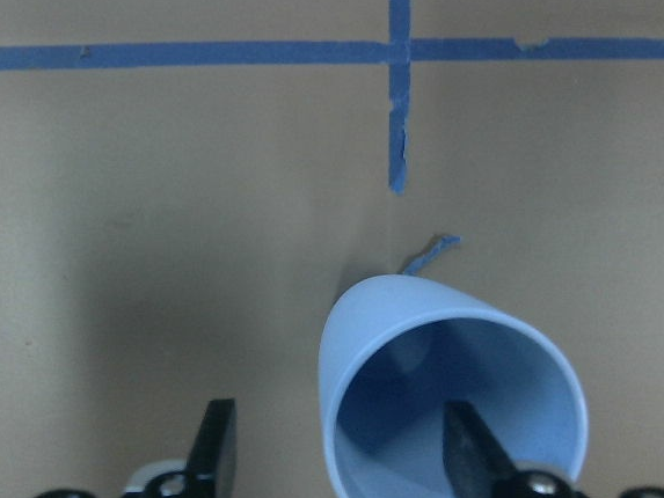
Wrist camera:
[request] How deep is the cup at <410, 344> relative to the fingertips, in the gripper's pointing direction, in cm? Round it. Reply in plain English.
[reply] Along where the gripper points, the separation between its tips and the cup at <410, 344> is 10 cm.
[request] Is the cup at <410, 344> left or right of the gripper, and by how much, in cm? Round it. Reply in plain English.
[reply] The arm's lateral step to align the jaws with the cup at <410, 344> is 4 cm to the right.
